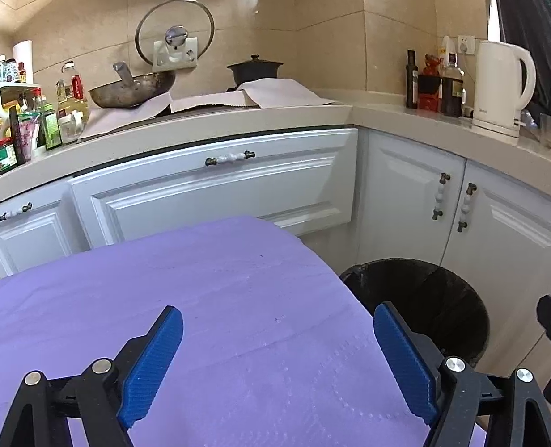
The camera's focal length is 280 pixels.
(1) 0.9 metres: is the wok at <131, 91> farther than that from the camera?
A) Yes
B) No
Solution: B) No
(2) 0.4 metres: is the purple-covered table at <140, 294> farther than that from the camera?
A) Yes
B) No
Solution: B) No
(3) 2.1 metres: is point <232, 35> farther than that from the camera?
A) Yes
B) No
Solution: B) No
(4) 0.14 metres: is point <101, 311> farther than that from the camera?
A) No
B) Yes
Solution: B) Yes
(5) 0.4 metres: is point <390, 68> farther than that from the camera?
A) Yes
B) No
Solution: A) Yes
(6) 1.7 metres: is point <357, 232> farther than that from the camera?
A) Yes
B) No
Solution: B) No
